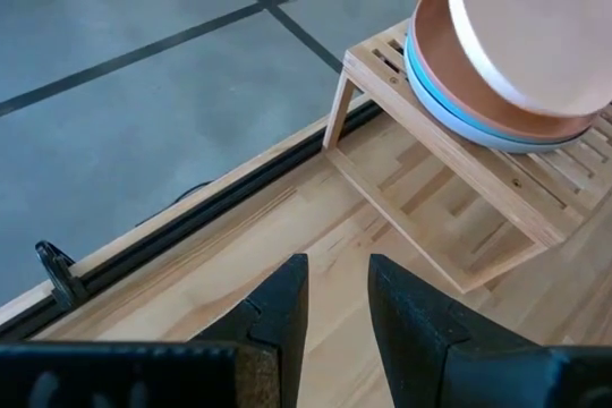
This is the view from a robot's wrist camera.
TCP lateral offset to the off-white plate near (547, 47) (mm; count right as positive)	+174
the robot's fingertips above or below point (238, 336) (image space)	above
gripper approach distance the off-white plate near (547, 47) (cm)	21.1
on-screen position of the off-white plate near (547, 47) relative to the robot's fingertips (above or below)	above
